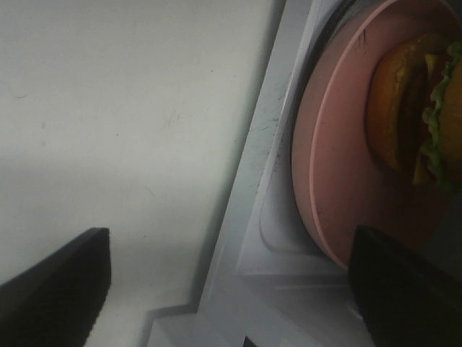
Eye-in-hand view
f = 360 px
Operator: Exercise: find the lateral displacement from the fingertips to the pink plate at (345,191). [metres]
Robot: Best guess: 0.092 m to the right.
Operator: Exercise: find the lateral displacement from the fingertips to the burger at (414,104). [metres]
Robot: Best guess: 0.131 m to the right.
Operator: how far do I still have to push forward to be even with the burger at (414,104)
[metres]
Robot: About 0.146 m.
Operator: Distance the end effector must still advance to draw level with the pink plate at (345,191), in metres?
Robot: About 0.151 m.
